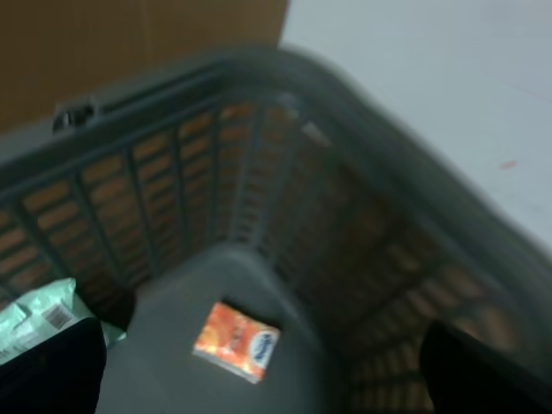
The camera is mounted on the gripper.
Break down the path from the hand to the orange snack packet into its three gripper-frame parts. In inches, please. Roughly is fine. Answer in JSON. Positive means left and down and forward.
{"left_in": 1, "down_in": 9, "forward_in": 8}
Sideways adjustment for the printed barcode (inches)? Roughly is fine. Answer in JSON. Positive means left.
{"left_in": 6}
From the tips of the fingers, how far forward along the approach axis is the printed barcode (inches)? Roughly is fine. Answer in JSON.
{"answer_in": 6}
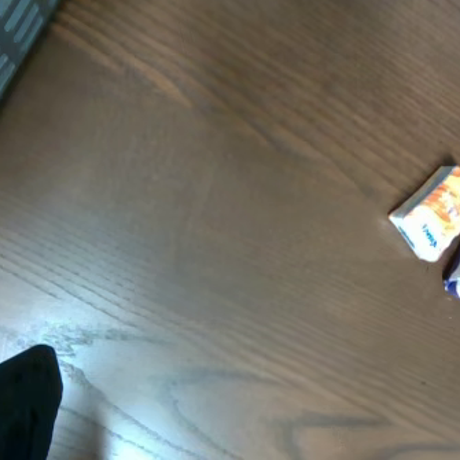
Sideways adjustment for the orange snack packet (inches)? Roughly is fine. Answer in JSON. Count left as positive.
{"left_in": -6}
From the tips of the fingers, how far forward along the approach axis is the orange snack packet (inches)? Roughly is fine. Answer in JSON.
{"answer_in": 11}
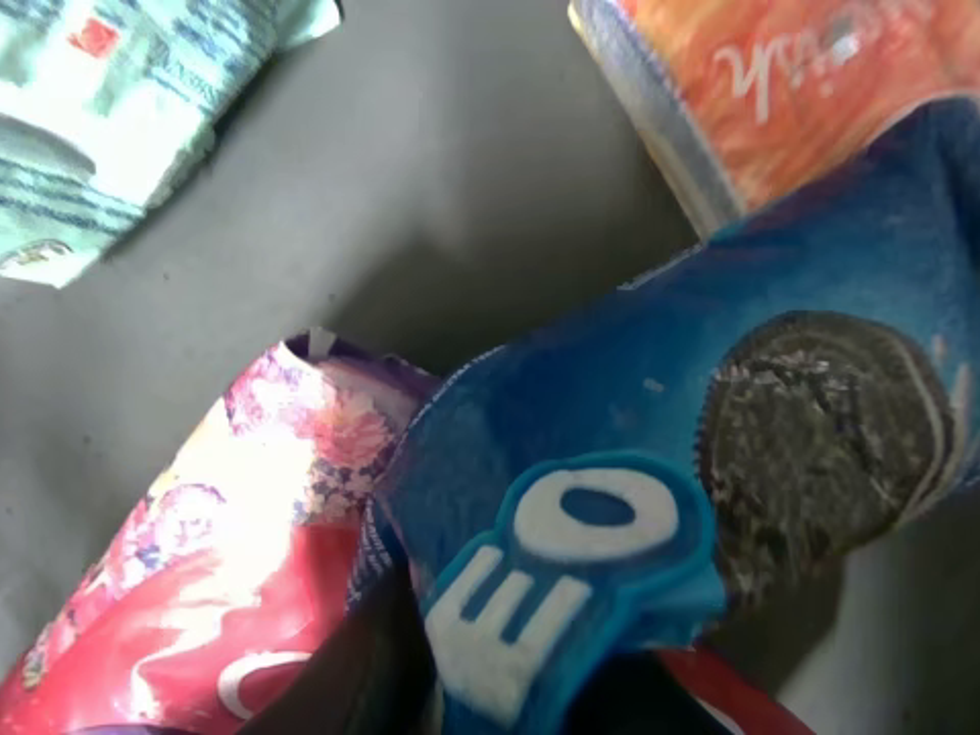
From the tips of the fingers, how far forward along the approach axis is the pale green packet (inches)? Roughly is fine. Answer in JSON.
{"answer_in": 1}
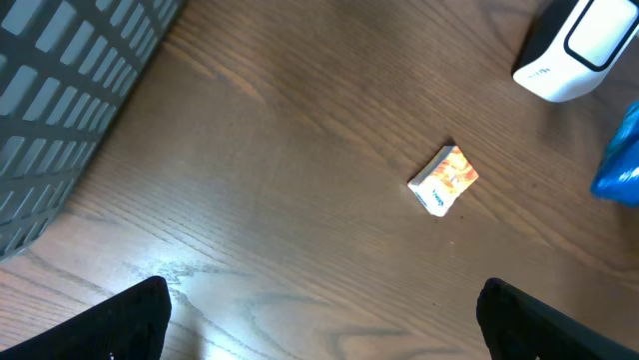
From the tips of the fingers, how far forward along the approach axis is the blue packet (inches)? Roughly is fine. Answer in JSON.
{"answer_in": 8}
